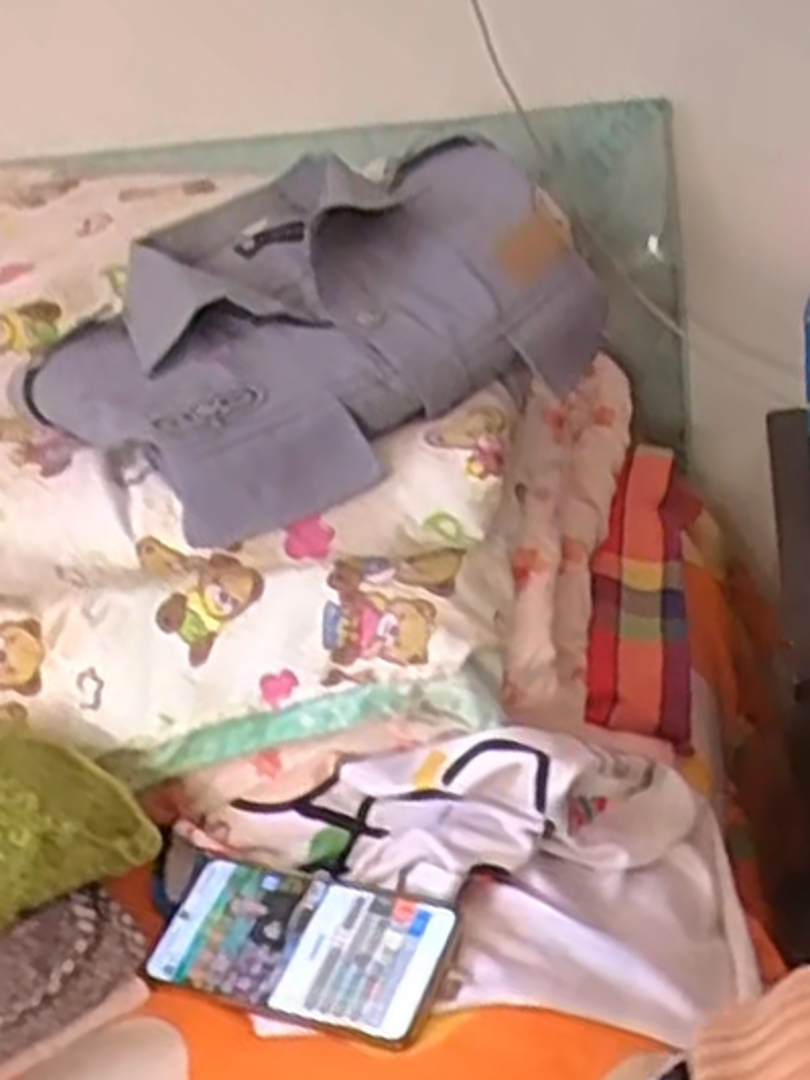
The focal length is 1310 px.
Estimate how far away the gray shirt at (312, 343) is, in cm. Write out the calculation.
Opposite edges: (42, 422), (530, 179)
Physical size across the view ~ 31.4 cm
Size in pixels = sqrt((530 - 42)**2 + (422 - 179)**2) = 545 px
Depth = focal length * physical size / size in pixels = 1310 * 31.4 / 545 = 75.5 cm
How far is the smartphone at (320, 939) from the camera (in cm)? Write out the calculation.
Opposite edges: (170, 915), (437, 979)
Physical size across the view ~ 14.5 cm
Size in pixels = sqrt((437 - 170)**2 + (979 - 915)**2) = 275 px
Depth = focal length * physical size / size in pixels = 1310 * 14.5 / 275 = 69.1 cm
